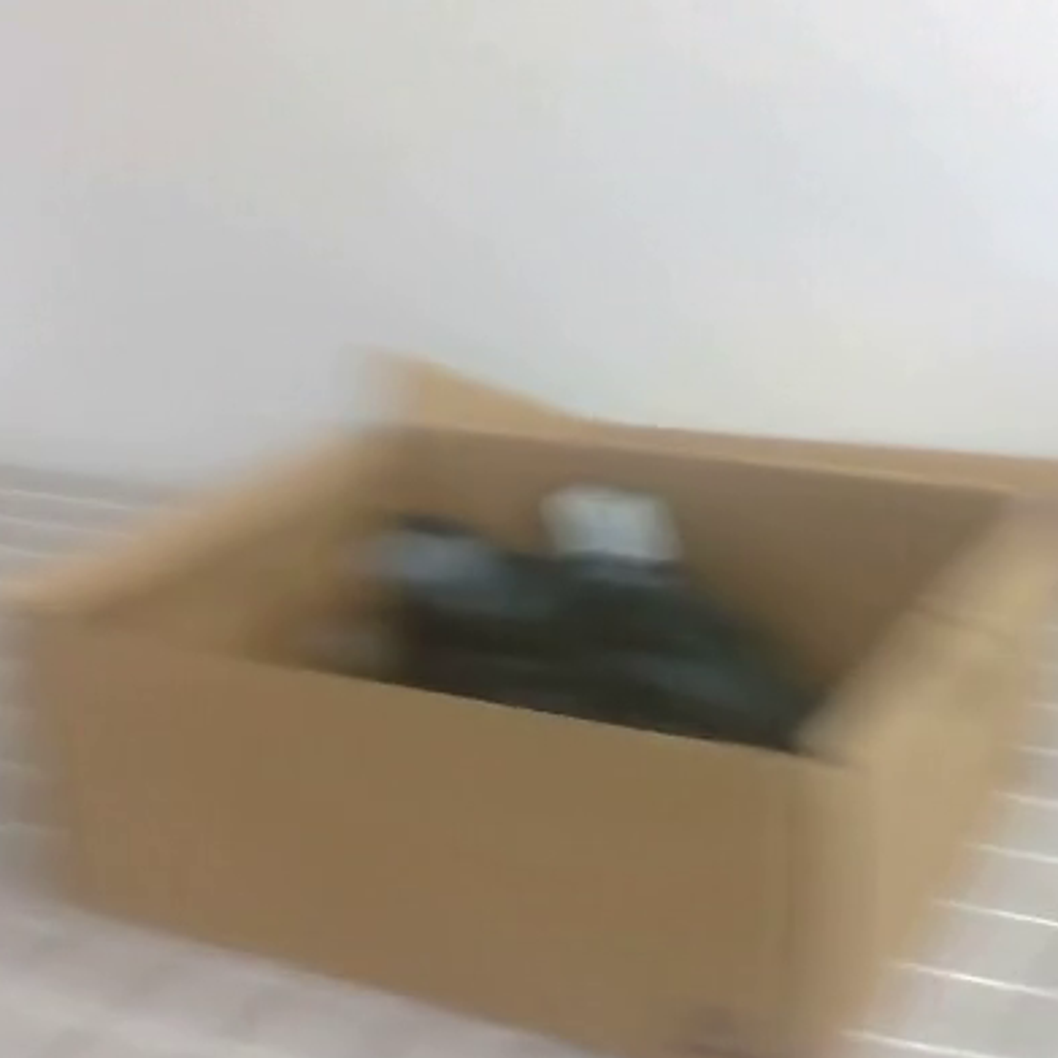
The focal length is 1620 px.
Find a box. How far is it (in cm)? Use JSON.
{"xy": [499, 842], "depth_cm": 49.5}
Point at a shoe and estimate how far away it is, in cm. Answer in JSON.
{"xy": [580, 634], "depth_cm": 60.8}
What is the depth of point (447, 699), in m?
0.481
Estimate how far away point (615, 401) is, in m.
0.909
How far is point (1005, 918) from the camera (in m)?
0.559
